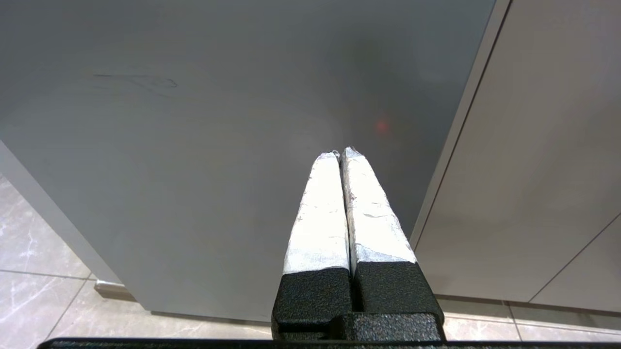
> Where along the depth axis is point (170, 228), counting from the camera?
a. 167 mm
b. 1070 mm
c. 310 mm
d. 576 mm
d
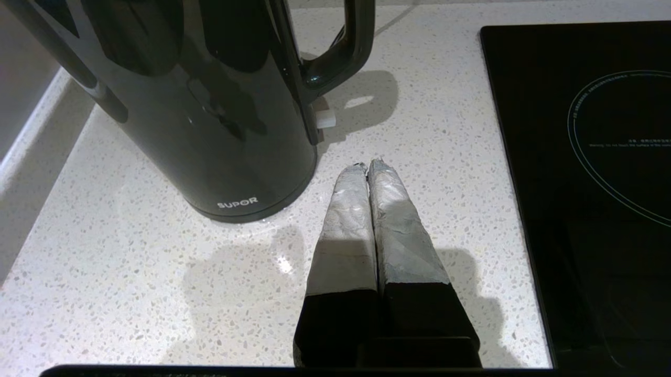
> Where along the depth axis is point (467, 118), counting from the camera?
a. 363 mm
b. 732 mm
a
